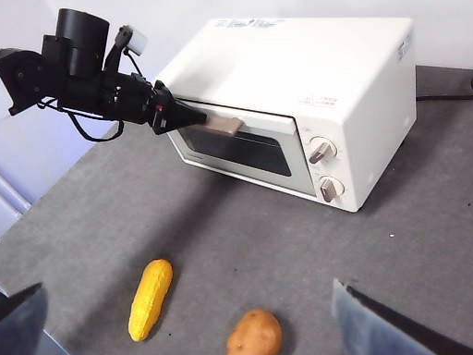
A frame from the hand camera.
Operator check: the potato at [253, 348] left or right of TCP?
Right.

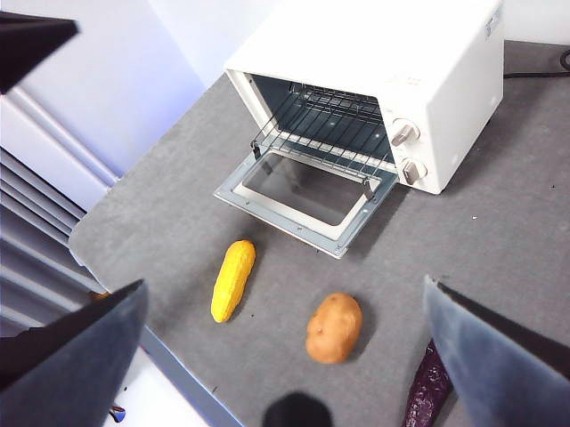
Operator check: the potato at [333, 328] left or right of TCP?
Right.

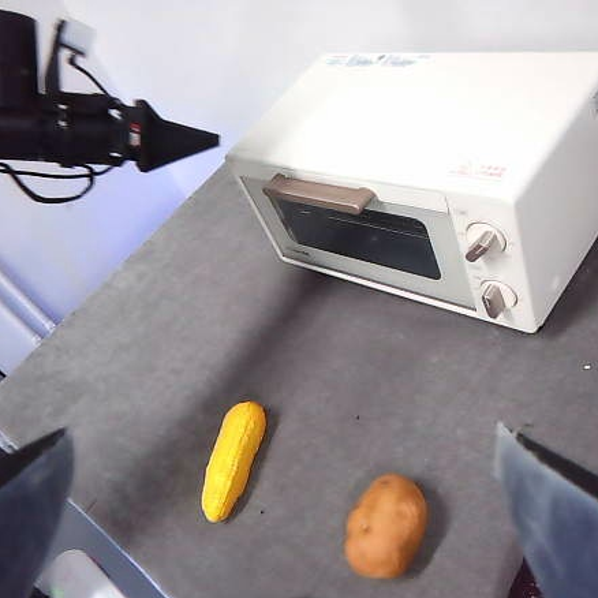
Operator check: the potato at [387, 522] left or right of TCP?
Right.

